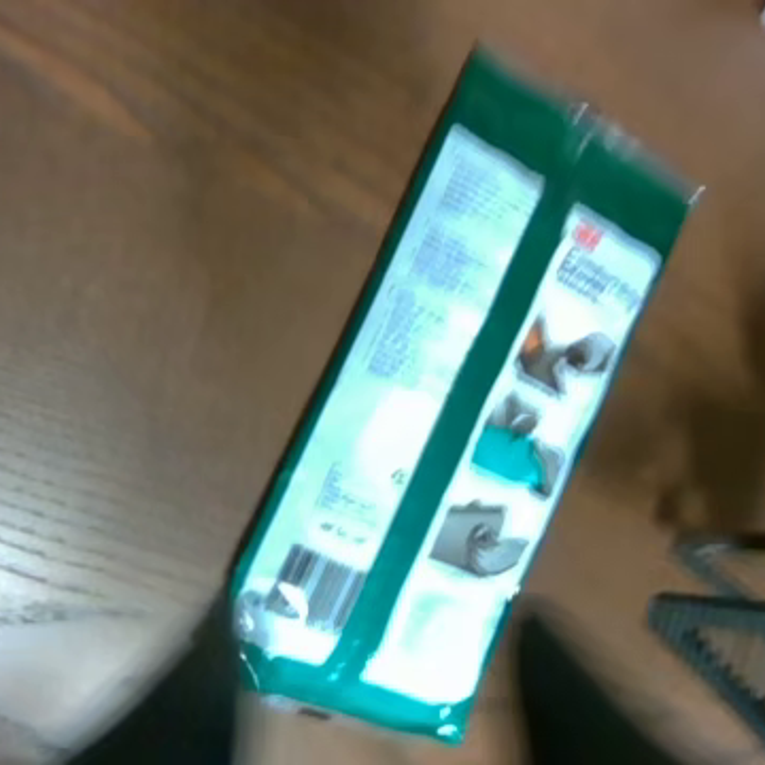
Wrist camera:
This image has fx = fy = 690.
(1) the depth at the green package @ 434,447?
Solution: About 31.2 cm
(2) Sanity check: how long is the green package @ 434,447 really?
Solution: About 30.9 cm
